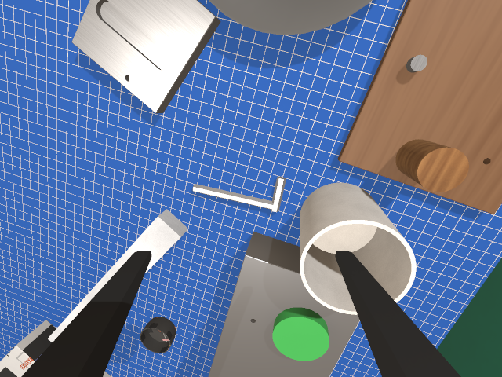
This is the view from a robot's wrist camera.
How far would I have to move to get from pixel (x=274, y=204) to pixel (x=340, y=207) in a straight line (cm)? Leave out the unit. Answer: 7
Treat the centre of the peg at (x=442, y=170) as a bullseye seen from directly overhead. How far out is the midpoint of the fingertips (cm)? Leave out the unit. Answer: 12
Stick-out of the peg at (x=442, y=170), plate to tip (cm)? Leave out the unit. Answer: 4
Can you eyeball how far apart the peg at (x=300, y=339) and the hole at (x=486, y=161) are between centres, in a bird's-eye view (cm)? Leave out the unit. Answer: 20
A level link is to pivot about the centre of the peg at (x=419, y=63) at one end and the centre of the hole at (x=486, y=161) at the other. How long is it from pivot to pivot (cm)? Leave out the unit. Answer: 9
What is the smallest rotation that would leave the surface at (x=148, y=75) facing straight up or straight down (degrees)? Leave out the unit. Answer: 0
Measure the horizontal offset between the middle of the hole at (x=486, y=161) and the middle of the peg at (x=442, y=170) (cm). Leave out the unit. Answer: 5
